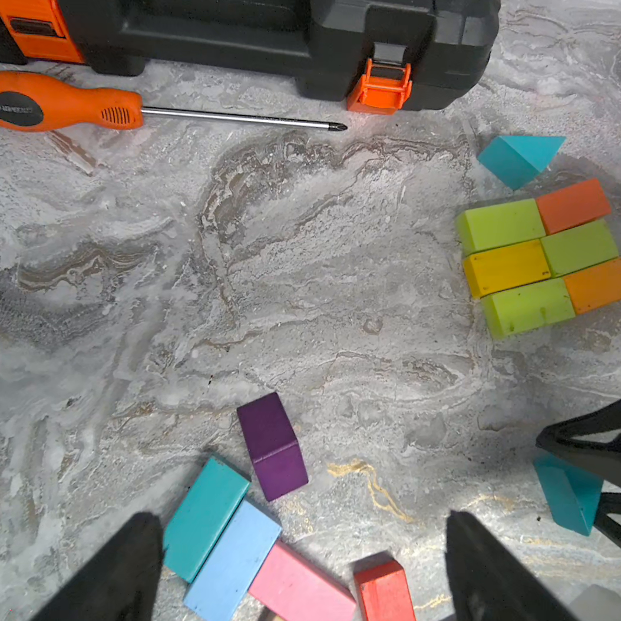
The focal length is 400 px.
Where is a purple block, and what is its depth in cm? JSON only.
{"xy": [268, 433], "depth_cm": 24.1}
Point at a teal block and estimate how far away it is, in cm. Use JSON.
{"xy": [210, 504], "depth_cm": 23.5}
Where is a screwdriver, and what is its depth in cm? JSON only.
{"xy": [29, 102], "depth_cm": 25.2}
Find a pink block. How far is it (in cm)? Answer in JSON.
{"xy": [316, 605], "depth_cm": 23.5}
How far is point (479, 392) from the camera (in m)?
0.28
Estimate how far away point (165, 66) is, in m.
0.30
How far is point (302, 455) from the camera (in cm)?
26.0
